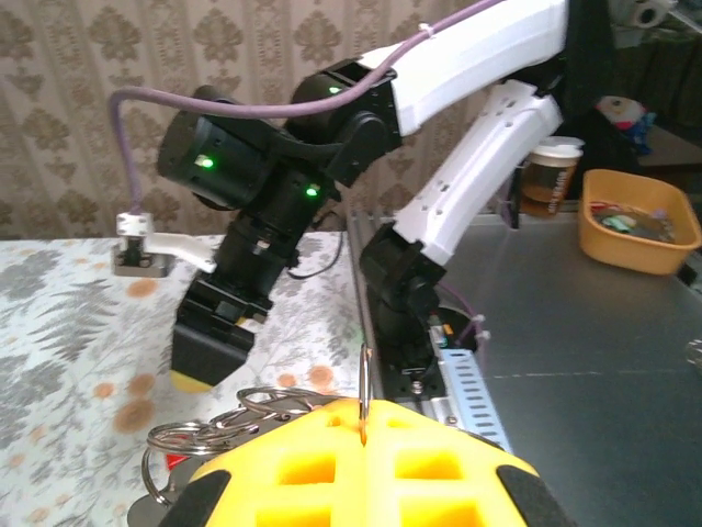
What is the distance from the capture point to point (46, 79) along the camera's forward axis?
0.616 m

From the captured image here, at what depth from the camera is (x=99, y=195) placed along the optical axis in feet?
2.401

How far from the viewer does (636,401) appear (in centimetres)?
48.2

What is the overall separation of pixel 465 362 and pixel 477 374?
0.82 inches

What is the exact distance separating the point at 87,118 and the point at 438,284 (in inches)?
23.43

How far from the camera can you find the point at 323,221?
2.615ft

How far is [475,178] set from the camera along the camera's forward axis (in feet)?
1.407

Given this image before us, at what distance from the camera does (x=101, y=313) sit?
56.8 centimetres

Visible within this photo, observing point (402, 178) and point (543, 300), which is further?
point (402, 178)

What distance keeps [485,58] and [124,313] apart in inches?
20.73

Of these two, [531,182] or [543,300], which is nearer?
[543,300]

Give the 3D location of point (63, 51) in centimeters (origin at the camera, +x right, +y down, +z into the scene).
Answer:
(-41.1, -30.0, 59.6)

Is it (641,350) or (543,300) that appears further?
(543,300)

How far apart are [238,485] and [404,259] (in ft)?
1.277

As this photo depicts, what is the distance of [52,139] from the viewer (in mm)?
667

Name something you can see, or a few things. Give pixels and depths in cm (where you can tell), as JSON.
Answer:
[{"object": "keyring", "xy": [365, 377]}, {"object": "orange tub", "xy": [642, 225], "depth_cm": 76.1}, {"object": "paper cup", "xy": [548, 176], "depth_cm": 75.5}]

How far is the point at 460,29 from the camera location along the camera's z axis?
345mm

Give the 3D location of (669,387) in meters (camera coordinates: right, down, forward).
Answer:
(0.372, 0.145, 0.500)
